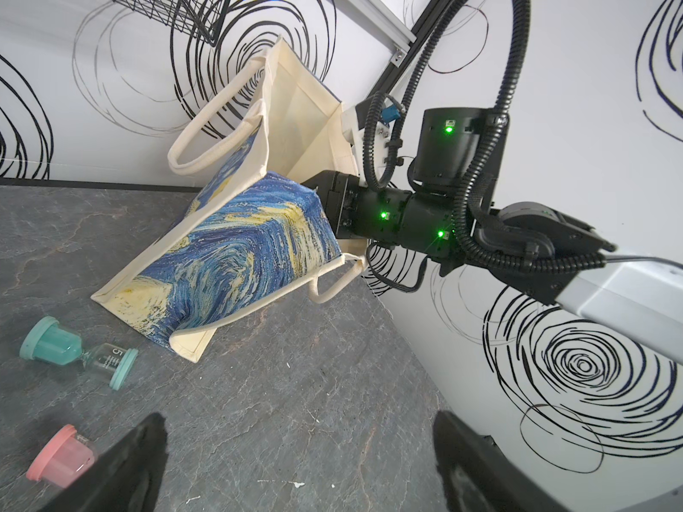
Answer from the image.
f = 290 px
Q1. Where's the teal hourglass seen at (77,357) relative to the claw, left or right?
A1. left

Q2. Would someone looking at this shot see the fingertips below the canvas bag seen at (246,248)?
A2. yes

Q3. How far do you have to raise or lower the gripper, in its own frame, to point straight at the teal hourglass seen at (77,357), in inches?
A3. down: 5.9in

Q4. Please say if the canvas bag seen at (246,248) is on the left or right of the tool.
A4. left

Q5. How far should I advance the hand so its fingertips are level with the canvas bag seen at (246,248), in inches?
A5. ~8.9in

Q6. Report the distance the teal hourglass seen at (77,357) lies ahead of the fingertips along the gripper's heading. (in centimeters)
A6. ~17.7cm

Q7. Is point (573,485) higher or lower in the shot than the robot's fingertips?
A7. lower

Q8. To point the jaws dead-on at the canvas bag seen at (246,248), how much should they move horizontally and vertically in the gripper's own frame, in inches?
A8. left: 2.3in / down: 1.8in

